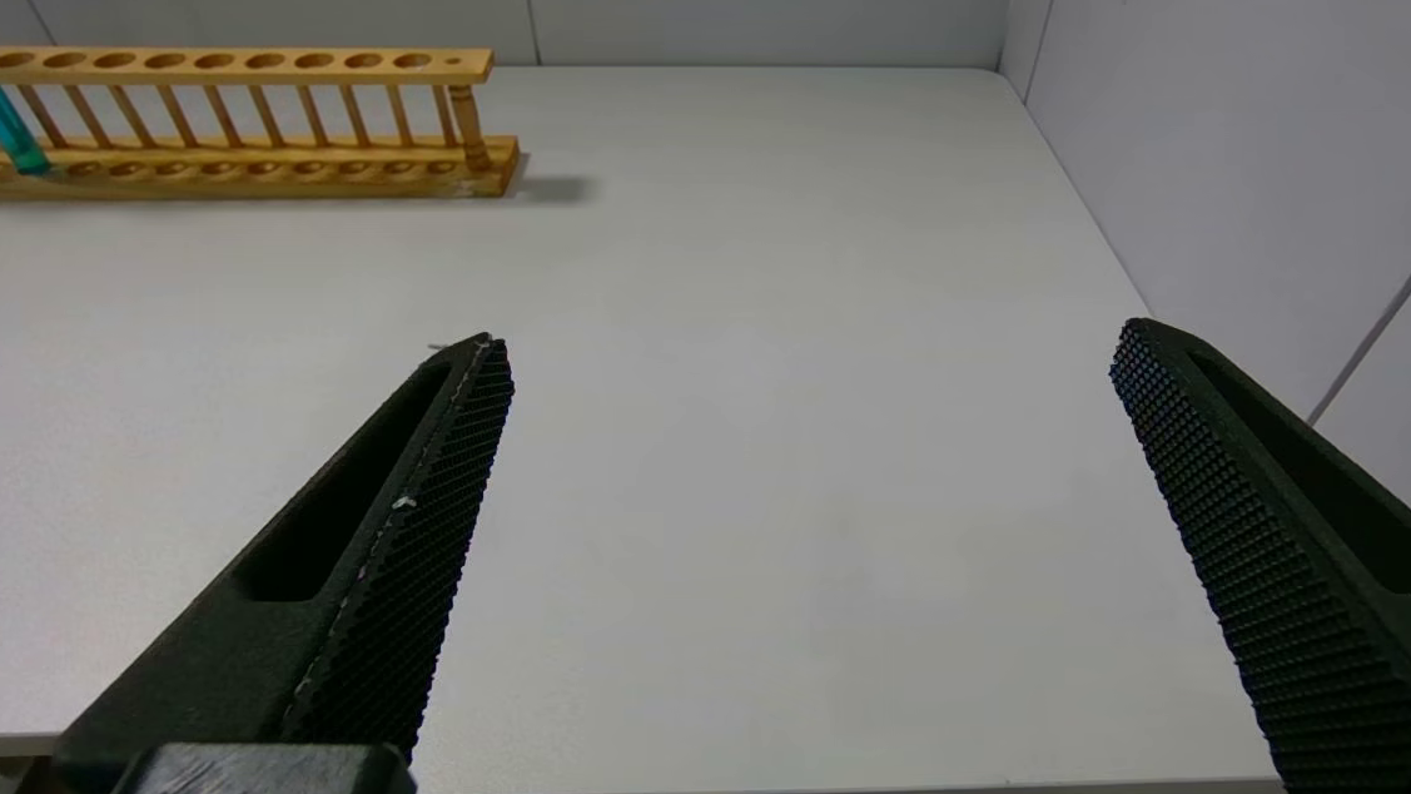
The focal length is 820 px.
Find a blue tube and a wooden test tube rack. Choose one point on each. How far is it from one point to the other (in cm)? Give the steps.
Blue tube: pixel (0, 117), depth ~ 49.5 cm
Wooden test tube rack: pixel (150, 164), depth ~ 52.7 cm
Difference in the image plane ~ 7.0 cm
Depth difference = 52.7 - 49.5 = 3.2 cm
Straight-line distance = sqrt(difference in the image plane**2 + depth difference**2) = sqrt(7.0**2 + 3.2**2) = 7.7 cm
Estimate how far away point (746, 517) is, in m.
0.35
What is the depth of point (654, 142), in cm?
64.2
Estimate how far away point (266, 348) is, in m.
0.41
